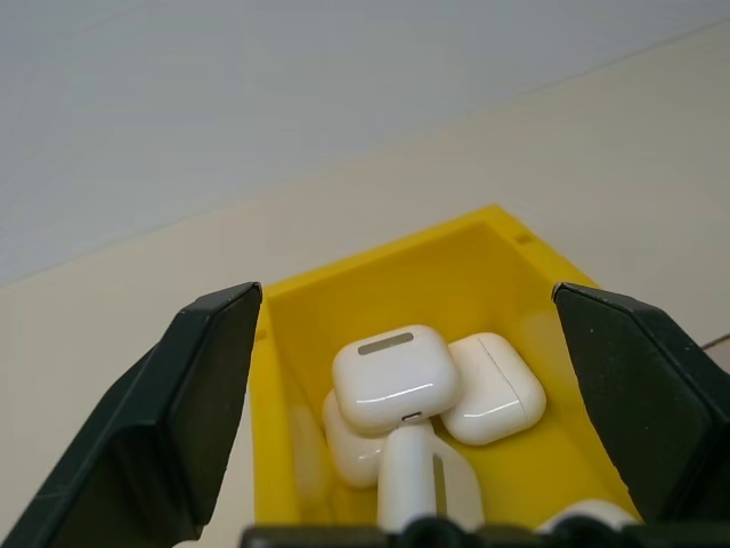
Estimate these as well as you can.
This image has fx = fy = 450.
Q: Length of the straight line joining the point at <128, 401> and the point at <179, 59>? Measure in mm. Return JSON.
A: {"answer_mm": 427}
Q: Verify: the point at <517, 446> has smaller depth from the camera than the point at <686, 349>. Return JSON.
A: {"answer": false}
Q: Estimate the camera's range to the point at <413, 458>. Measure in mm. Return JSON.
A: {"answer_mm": 156}
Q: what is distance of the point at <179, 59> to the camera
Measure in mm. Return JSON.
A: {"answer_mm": 405}
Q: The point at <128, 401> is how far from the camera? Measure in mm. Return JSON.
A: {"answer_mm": 61}
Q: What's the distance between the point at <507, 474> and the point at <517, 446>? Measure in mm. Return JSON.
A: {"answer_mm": 12}
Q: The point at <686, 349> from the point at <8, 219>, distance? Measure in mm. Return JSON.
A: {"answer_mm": 537}
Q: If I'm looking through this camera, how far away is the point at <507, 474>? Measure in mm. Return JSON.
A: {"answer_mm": 173}
